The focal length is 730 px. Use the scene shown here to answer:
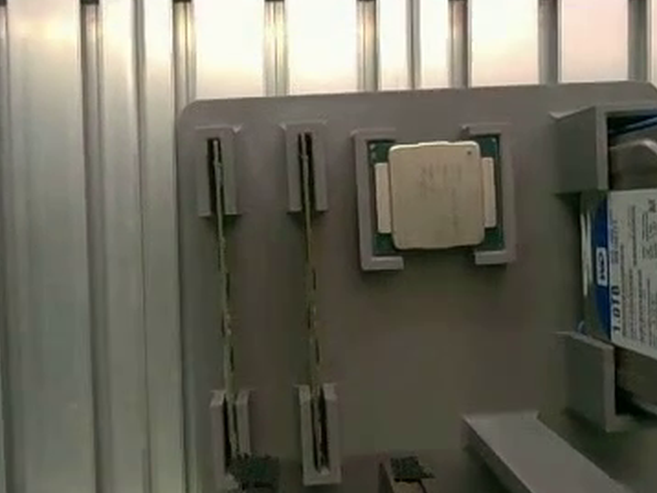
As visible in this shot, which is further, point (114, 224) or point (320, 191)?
point (114, 224)

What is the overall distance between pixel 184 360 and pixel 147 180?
0.081 metres

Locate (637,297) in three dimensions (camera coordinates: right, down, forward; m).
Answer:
(0.111, 0.019, 0.264)

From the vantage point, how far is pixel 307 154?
0.939 ft

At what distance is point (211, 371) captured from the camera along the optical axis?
1.017 ft

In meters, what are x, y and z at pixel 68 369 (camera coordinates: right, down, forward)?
(-0.114, 0.054, 0.312)

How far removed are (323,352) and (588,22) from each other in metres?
0.185

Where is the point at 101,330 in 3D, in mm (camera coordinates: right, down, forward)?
(-100, 37, 313)

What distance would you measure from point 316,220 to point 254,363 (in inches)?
2.62

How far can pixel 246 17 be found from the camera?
12.28 inches

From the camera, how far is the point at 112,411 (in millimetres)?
314

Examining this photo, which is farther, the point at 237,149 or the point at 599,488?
the point at 237,149

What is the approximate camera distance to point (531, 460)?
264 mm

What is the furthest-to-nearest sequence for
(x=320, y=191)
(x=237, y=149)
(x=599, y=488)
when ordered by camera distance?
(x=237, y=149)
(x=320, y=191)
(x=599, y=488)

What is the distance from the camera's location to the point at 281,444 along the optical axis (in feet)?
1.010

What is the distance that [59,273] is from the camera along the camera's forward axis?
31.1 centimetres

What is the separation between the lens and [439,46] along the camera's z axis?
318 millimetres

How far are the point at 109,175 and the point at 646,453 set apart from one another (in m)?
0.267

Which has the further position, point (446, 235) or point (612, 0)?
point (612, 0)

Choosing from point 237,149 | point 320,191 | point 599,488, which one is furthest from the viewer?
point 237,149

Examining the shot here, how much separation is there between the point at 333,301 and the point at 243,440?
0.069 meters

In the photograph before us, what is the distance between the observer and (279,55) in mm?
316

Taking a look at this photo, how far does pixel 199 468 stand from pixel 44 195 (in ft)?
0.450
